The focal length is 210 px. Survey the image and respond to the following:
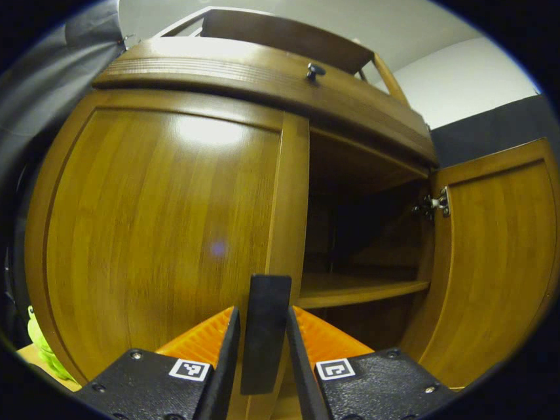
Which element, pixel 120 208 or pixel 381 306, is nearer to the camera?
pixel 120 208

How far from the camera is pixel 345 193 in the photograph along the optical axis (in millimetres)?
513

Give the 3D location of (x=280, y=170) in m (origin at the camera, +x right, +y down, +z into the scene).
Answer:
(0.001, -0.041, 0.188)

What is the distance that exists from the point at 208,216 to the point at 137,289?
0.304 ft

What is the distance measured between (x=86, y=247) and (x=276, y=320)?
0.168m

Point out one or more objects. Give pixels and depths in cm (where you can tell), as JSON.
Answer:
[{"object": "shoe cabinet", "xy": [264, 82], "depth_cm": 20.0}, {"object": "small knob", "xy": [314, 71], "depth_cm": 21.5}, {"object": "wooden shelf", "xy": [359, 289]}, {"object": "metal hinge", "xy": [435, 204]}]

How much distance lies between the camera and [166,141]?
6.21 inches

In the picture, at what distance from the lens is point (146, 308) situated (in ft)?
0.412

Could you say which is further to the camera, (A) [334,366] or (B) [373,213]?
(B) [373,213]

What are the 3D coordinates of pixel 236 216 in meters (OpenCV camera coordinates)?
(-0.035, 0.006, 0.169)

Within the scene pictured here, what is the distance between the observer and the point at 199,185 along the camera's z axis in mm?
163

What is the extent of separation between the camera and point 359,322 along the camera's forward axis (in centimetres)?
39.3

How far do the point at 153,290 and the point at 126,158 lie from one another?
130 millimetres

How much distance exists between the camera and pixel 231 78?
0.612 feet

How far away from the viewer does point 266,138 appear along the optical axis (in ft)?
0.636

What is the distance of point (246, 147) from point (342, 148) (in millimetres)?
154

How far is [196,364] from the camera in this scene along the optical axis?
2.34 inches

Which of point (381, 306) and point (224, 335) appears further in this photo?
point (381, 306)
